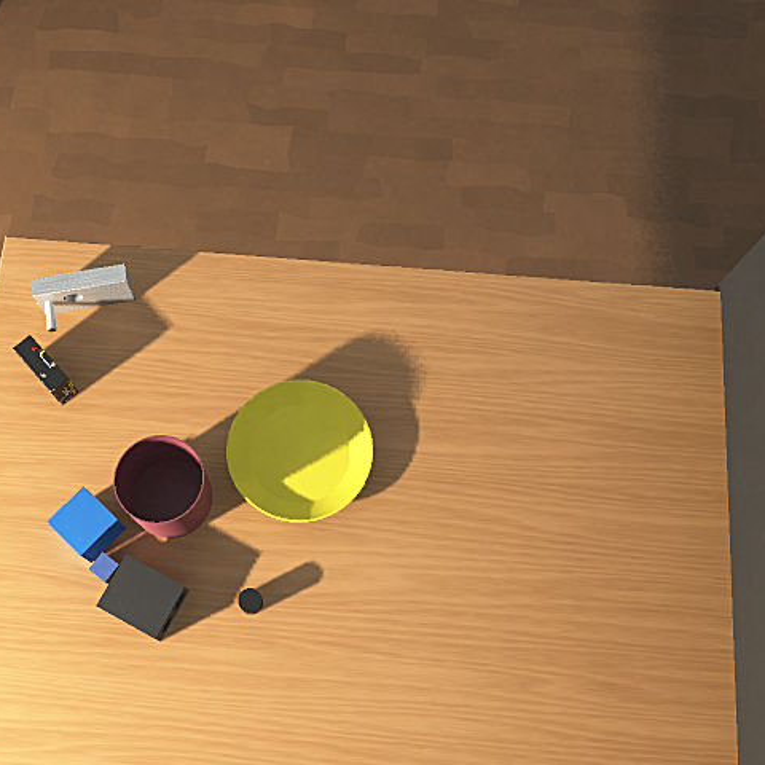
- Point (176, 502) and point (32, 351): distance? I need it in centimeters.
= 23.8
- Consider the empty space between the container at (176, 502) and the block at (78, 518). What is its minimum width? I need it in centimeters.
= 1.4
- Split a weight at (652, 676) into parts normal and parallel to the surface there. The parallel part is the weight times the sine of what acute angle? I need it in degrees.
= 0
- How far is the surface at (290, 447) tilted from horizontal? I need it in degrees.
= 0
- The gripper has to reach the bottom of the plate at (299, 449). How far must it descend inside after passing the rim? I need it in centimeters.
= 1.8
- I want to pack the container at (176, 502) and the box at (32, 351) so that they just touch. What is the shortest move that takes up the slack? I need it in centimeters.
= 12.4
